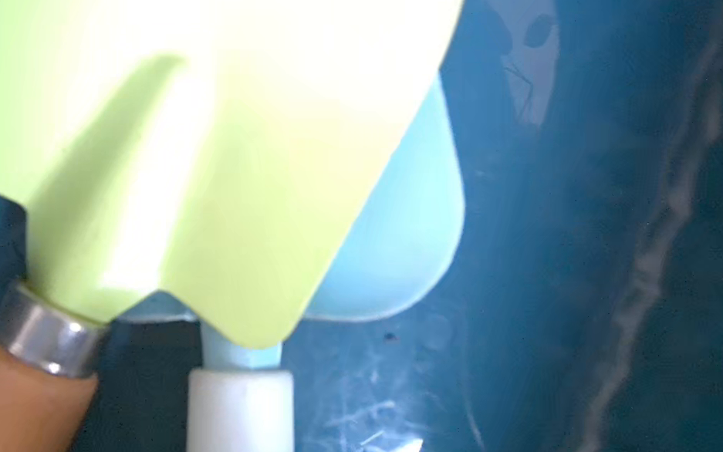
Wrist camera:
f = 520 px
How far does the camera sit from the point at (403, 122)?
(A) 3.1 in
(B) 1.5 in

A

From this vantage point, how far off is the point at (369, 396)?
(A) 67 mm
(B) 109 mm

B

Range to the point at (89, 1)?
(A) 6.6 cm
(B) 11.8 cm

A

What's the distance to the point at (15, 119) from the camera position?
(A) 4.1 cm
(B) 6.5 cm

B

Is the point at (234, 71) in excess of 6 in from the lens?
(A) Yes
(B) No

B

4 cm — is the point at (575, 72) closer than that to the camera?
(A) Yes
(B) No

B

